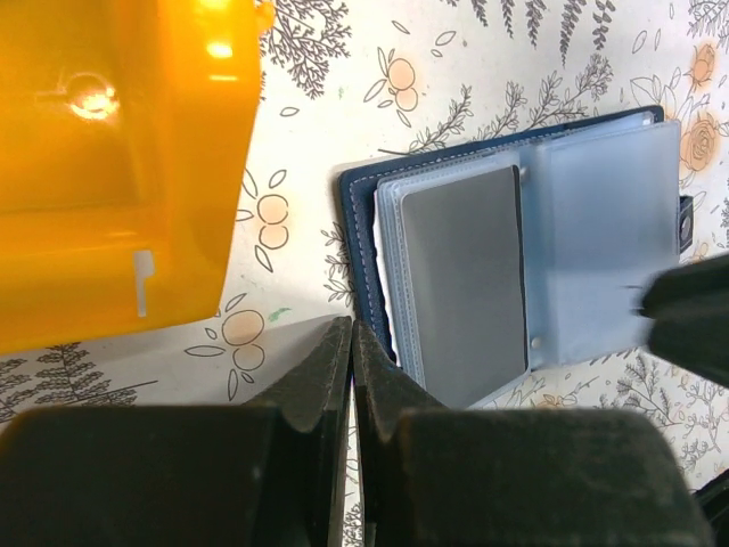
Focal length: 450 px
[request] Assess if the open card holder at pixel <598, 217> is at a larger distance from the camera than the orange bin at pixel <114, 148>.
[reply] yes
[request] Identify the one closer to the camera: the point at <42, 206> or the point at <324, 105>. Tell me briefly.
[reply] The point at <42, 206>.
[request] how far apart the open card holder at pixel <598, 217> and the orange bin at pixel <114, 148>
I need it in m. Roughly is fine. Answer in a sentence.
[reply] I'd say 0.17 m.
